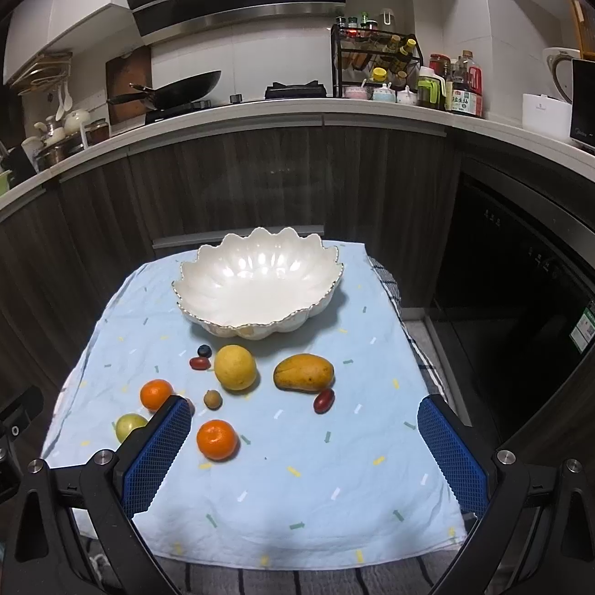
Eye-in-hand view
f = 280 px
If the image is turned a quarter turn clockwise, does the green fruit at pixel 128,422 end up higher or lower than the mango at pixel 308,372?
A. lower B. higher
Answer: B.
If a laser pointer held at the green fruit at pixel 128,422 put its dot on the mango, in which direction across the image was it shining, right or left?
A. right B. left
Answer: A.
